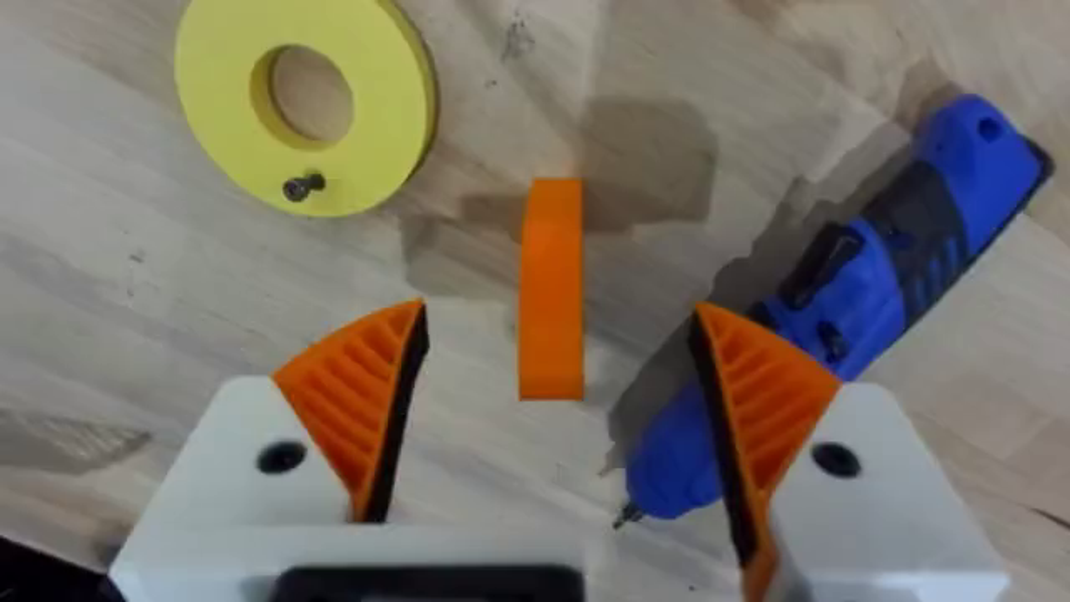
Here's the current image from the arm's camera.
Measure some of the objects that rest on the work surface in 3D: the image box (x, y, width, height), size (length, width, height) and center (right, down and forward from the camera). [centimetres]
orange rectangular block: [518, 179, 65, 221]; [4.1, 2.0, 8.9]; [0.7, -1.1, 21.0] cm

